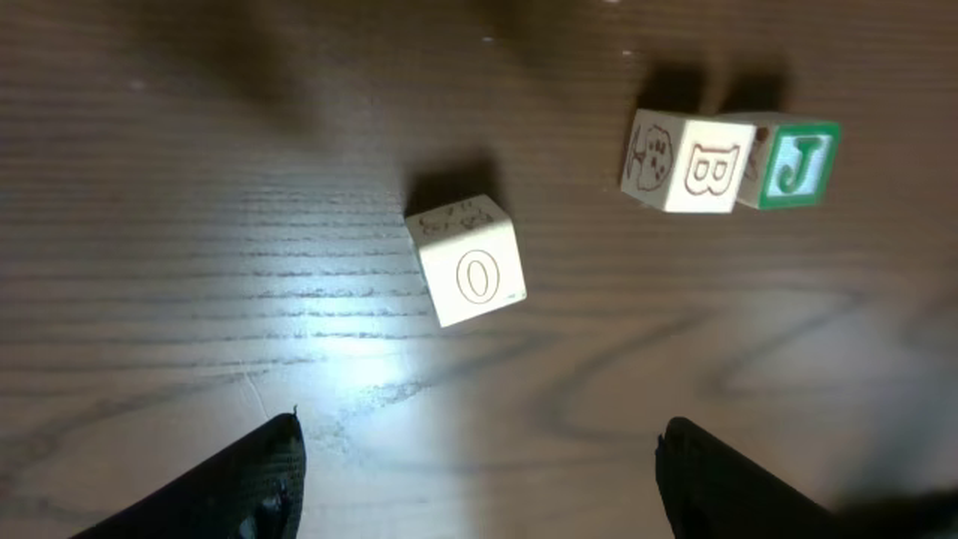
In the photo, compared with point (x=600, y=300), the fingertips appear lower.
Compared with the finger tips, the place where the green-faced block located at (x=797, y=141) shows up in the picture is higher.
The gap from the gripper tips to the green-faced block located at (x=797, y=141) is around 0.152 meters.
